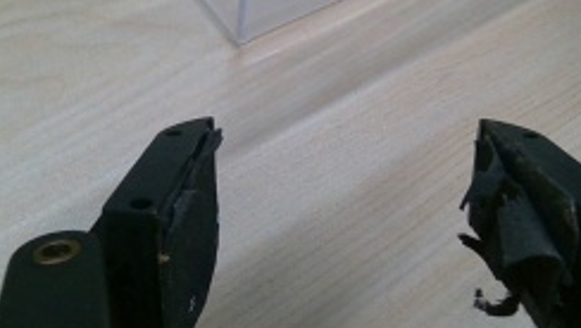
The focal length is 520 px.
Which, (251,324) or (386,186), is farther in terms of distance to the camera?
(386,186)

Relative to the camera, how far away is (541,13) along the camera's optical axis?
19.3 centimetres

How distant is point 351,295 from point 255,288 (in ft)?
0.08

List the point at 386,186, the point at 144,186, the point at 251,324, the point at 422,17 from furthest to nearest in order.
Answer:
the point at 422,17
the point at 386,186
the point at 251,324
the point at 144,186

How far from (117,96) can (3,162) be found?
0.113 feet

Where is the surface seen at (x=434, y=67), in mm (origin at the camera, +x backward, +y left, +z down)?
(-173, -49, -33)

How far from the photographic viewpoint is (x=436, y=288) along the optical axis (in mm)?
139

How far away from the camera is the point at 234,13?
17.1 cm

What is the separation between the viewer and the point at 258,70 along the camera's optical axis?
163 mm

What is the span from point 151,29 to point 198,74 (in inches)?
0.90

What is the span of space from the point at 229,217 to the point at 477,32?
4.48 inches

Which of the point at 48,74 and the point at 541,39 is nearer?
the point at 48,74

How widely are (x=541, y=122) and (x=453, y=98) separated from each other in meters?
0.03

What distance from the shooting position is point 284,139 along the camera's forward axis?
0.499 feet

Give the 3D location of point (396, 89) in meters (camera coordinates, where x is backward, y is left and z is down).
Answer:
(-0.166, -0.035, -0.025)

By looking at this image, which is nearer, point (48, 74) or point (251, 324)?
point (251, 324)

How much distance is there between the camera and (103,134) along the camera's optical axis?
145 mm

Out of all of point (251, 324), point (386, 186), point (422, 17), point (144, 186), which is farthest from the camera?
point (422, 17)

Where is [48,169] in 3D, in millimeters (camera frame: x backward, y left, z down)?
(-138, 64, 1)

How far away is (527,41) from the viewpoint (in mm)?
186

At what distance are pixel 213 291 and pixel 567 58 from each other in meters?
0.15

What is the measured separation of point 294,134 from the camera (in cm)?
15.3

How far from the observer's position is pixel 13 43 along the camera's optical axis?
15.3 cm
